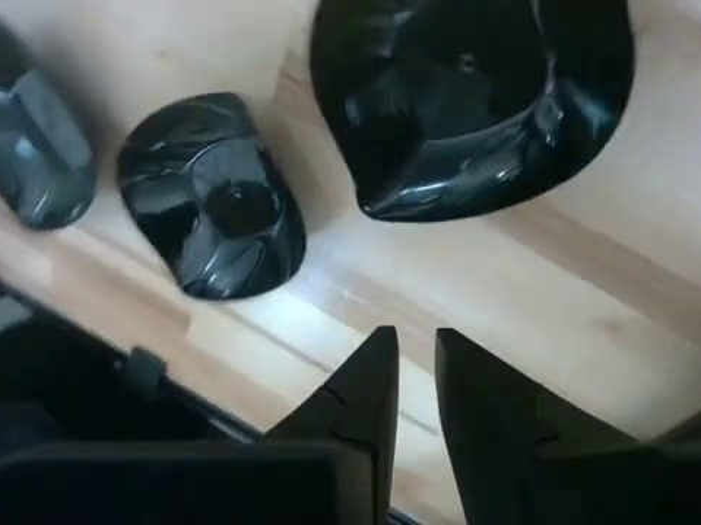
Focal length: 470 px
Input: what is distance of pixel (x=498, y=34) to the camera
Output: About 4.9 in from the camera.
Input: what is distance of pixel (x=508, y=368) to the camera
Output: About 3.2 in from the camera.
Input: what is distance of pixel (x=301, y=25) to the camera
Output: About 6.6 in from the camera.
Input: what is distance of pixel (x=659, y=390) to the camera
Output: About 7.5 in from the camera.
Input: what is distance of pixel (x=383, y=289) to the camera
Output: About 8.8 in from the camera.
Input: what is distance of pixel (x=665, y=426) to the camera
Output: About 7.8 in from the camera.
